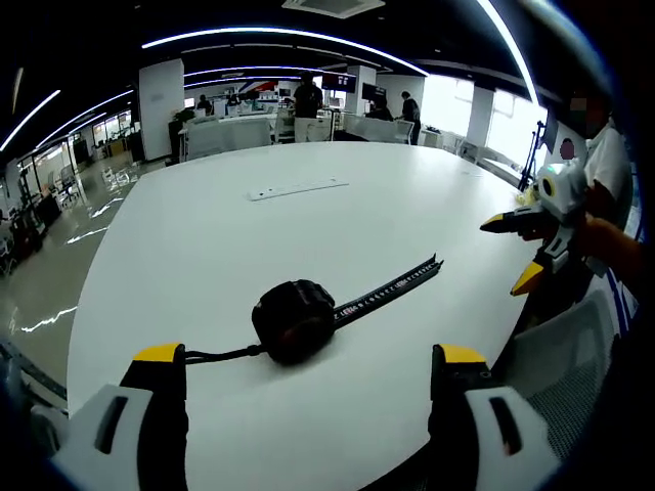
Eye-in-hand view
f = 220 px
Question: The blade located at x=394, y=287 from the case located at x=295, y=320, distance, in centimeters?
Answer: About 18.3 centimeters

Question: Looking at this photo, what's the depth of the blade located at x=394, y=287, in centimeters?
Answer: About 31.1 centimeters

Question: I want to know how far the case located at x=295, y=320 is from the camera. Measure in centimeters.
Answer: About 18.8 centimeters

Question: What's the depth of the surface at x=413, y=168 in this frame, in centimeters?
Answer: About 89.7 centimeters

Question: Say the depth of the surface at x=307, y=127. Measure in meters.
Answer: About 2.839 meters

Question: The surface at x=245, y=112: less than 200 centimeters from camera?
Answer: No

